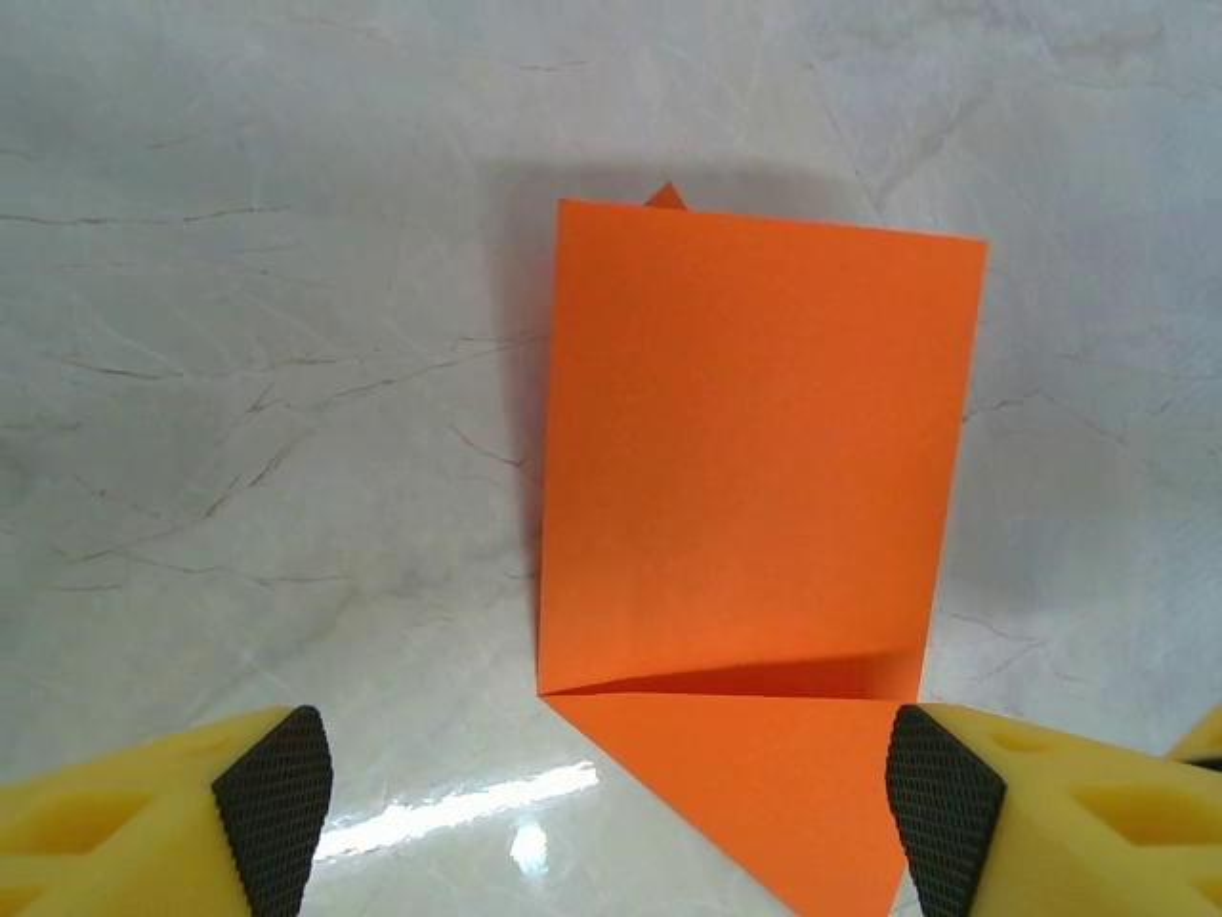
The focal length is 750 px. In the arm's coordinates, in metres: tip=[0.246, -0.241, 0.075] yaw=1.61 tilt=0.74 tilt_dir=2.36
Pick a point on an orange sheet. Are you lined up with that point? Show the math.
Orange sheet: pixel (760, 373)
Where the gripper would land if lowered vertically: (431, 655)
Offset right in the image ≈ 0.057 m
Offset up in the image ≈ 0.054 m
Image right, in the arm's axes = (cos(yaw), sin(yaw)) = (cos(1.61), sin(1.61)) = (-0.039, 0.999)
Image up, in the arm's axes = (-sin(yaw), cos(yaw)) = (-0.999, -0.039)
Move = offset right × image right + offset up × image up = 0.057 × (-0.039, 0.999) + 0.054 × (-0.999, -0.039) = (-0.056, 0.055) m
Target = tip + move = (0.246, -0.241) + (-0.056, 0.055) = (0.190, -0.186) m
Length of the move = √((-0.056)² + 0.055²) = 0.078 m
Lined up (within 0.02 m)? 0.078 ≥ 0.02, so no
